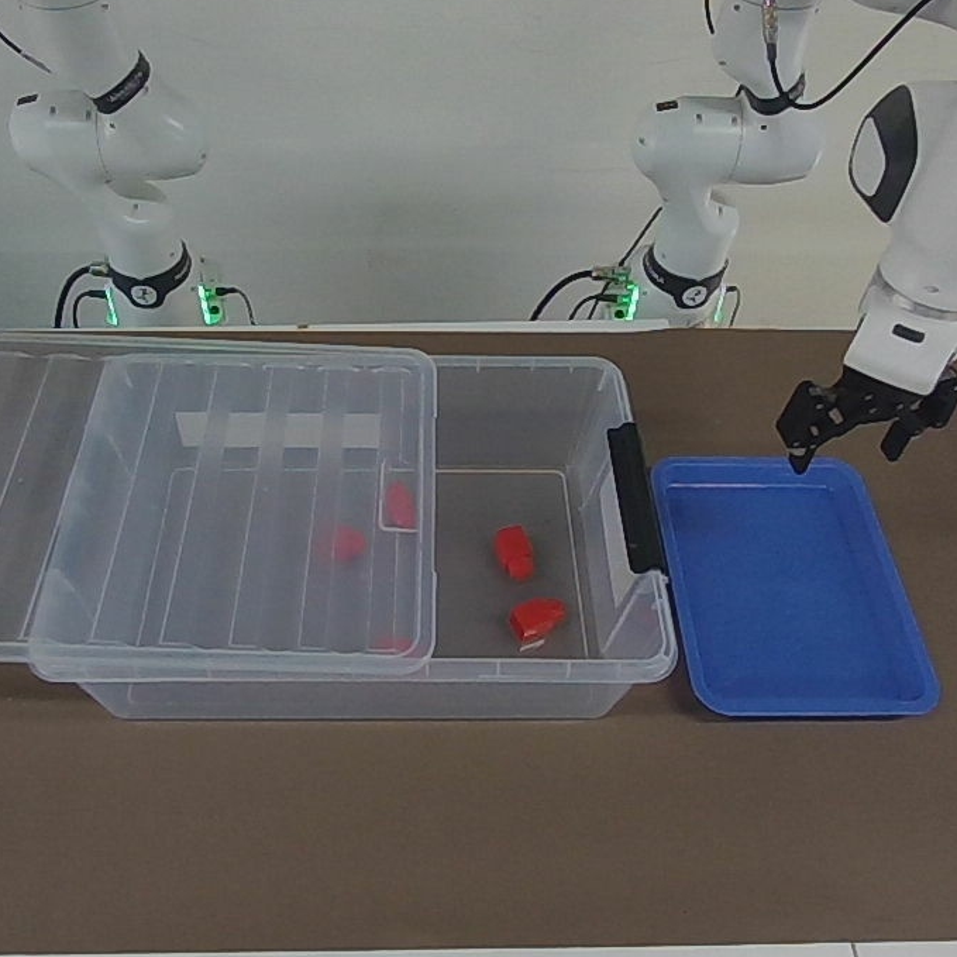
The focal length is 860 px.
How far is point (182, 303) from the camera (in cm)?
132.6
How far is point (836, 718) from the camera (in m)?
0.91
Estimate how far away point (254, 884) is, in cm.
81.4
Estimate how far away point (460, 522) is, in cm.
105.9
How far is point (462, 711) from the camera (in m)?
0.92
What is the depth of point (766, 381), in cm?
120.4
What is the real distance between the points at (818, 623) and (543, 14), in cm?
113.4
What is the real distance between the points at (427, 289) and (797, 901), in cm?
150.7
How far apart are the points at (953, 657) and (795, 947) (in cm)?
38.5
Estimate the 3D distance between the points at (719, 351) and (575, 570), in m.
0.44
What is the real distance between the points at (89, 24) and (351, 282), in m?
1.02
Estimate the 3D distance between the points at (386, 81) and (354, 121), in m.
0.10
